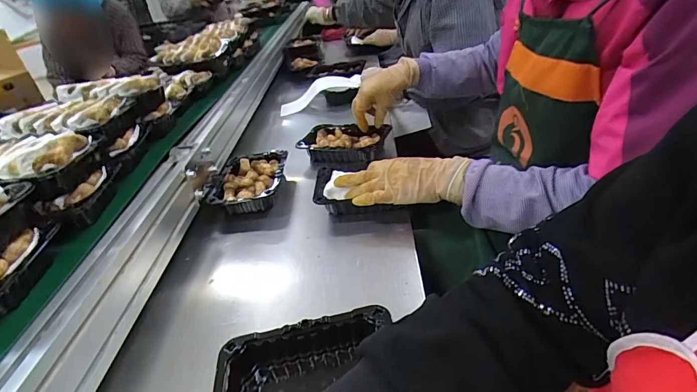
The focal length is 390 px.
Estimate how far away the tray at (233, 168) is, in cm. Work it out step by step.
Edge pixels: (200, 201), (287, 152)
Real size: about 19.3 cm
Size in pixels = sqrt((287 - 200)^2 + (201 - 152)^2) = 100 px
Distance = focal length * real size / size in pixels = 390 * 19.3 / 100 = 75.3 cm
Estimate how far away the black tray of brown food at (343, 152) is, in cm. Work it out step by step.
Edge pixels: (295, 145), (384, 145)
Real size: about 19.4 cm
Size in pixels = 384 - 295 = 89 px
Distance = focal length * real size / size in pixels = 390 * 19.4 / 89 = 85.0 cm
